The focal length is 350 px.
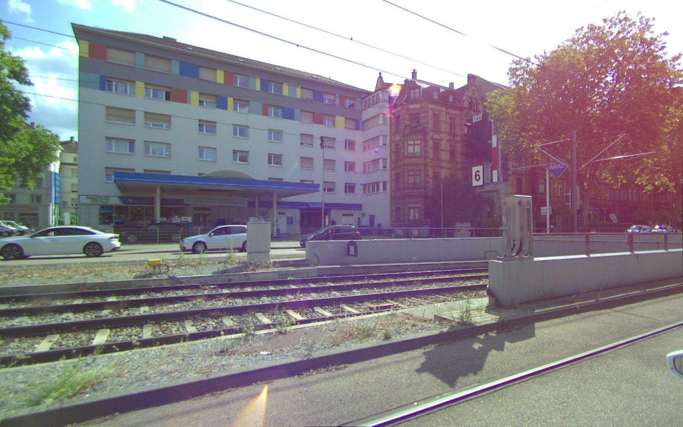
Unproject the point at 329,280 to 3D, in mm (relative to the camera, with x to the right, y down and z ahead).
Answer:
(-450, 1961, 11131)

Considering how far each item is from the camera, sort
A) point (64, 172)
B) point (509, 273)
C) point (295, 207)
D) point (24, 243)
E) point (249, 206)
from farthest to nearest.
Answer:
point (64, 172), point (295, 207), point (249, 206), point (24, 243), point (509, 273)

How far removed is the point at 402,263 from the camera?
13.9m

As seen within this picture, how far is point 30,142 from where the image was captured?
150 feet

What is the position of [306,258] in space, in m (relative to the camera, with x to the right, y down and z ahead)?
(-1.36, 1.48, 12.70)

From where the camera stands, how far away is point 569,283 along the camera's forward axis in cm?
688

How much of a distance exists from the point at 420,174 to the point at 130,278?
35.4m

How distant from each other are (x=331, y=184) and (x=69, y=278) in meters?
38.1

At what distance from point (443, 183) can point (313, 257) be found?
2661cm

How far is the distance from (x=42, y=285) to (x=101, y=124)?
31.3 m

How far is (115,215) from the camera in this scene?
3396 centimetres

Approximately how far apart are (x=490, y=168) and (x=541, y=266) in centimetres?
199

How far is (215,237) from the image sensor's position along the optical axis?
740 inches

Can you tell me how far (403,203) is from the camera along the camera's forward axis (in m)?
41.4

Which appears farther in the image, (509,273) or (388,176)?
(388,176)

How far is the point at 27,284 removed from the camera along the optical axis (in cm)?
824

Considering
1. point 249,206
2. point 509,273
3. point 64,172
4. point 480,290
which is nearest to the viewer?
point 509,273

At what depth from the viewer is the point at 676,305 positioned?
6390 mm

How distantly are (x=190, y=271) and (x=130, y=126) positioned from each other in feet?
102

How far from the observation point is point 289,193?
3856cm

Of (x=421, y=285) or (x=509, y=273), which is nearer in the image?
(x=509, y=273)

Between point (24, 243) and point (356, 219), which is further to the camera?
point (356, 219)

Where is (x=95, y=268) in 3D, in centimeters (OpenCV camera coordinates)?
(-681, 139, 959)
